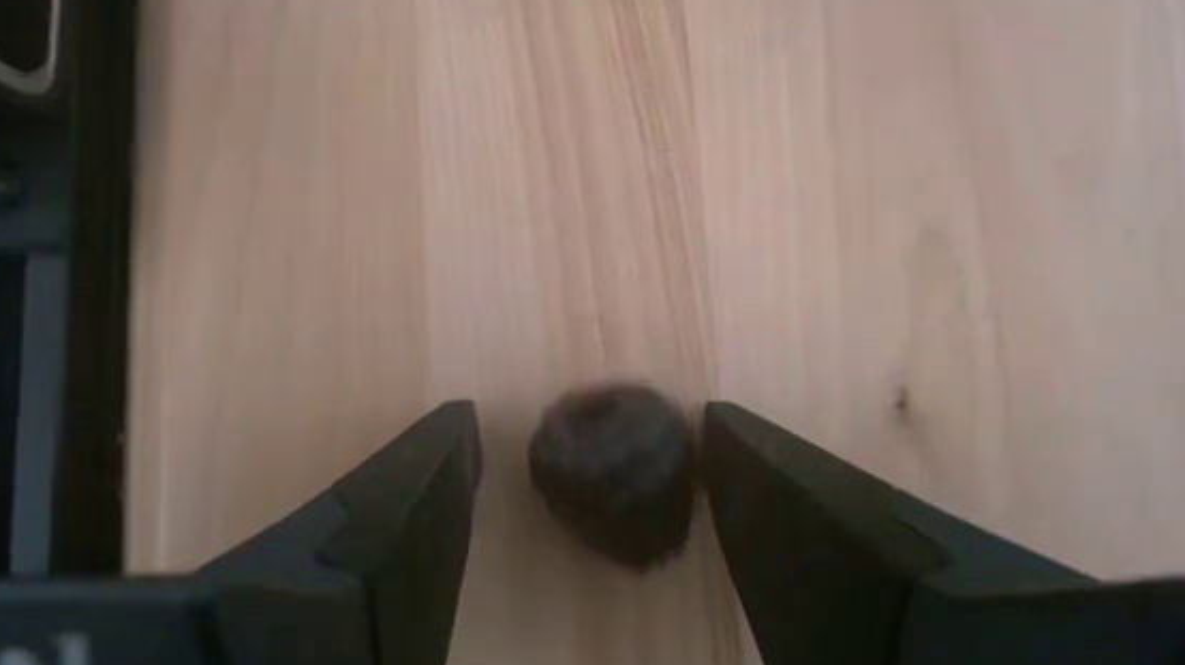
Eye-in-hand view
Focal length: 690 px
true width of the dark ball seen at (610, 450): 0.9in
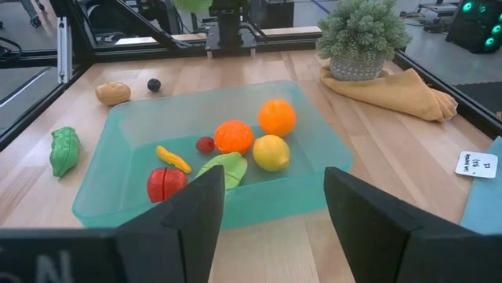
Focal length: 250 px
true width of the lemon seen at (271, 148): 1.7in
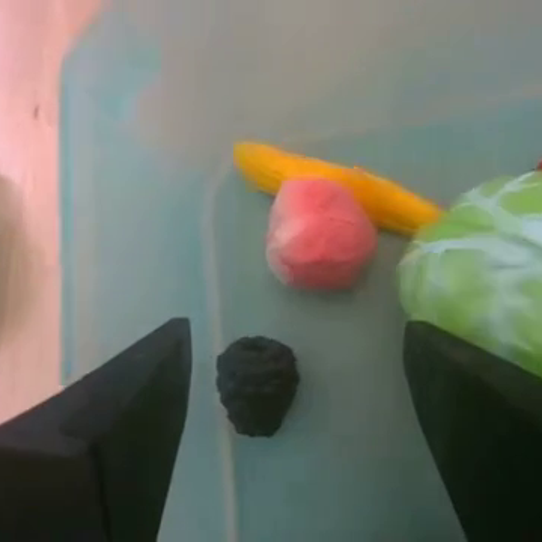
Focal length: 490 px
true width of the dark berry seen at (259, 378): 0.9in
